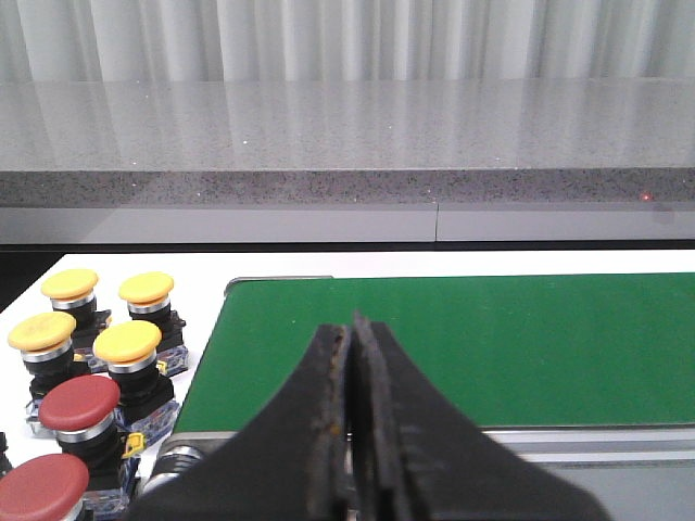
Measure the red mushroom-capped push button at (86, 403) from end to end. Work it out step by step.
Actual span ≈ 3.7 cm
Opposite edges: (41, 403), (116, 403)
Apparent span = 116 − 41 = 75 px
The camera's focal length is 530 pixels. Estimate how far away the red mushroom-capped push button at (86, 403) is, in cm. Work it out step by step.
Distance = focal length × actual span ÷ apparent span = 530 × 3.7 ÷ 75 = 26.1 cm
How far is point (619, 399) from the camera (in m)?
0.274
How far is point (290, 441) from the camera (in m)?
0.071
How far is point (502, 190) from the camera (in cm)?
55.4
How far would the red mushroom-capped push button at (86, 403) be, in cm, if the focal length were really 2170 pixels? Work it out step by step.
Distance = focal length × actual span ÷ apparent span = 2170 × 3.7 ÷ 75 = 107.1 cm
